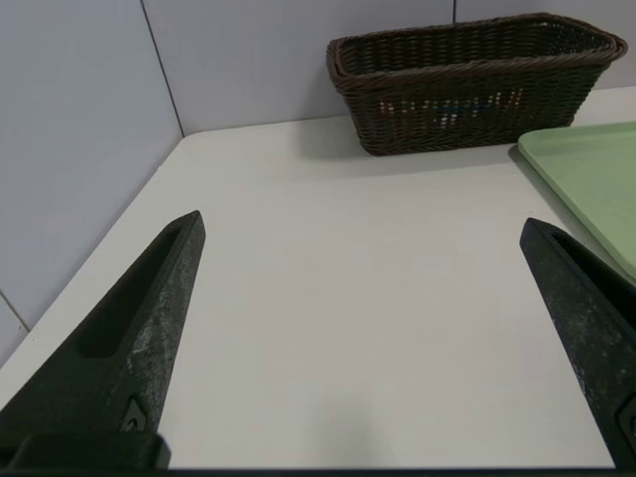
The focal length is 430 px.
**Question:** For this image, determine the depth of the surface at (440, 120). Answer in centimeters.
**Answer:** 45.7 cm.

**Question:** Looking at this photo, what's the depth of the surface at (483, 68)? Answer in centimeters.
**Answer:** 39.7 cm.

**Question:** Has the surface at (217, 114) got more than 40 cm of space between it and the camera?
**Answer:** Yes.

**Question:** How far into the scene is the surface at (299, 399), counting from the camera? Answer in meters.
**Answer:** 0.239 m.

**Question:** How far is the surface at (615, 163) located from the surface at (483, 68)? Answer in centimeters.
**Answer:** 16.0 cm.

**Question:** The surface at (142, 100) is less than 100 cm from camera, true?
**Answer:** Yes.

